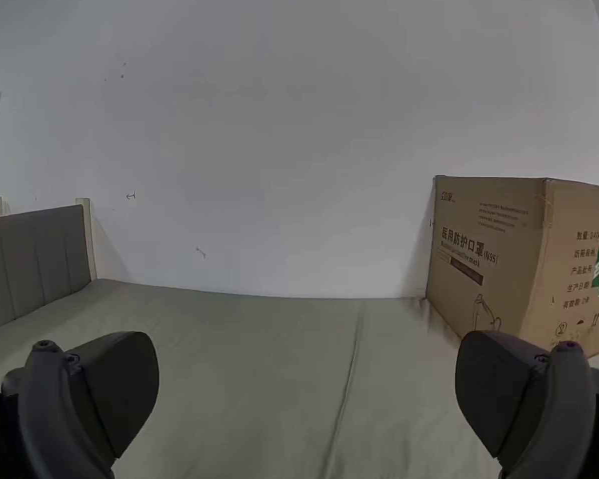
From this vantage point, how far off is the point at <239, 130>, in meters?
1.006 m

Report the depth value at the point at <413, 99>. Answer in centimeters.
94.5 cm

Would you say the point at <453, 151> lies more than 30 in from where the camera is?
yes

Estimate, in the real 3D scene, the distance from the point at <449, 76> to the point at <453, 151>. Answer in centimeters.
31.6 cm

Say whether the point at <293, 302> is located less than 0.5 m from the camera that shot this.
no

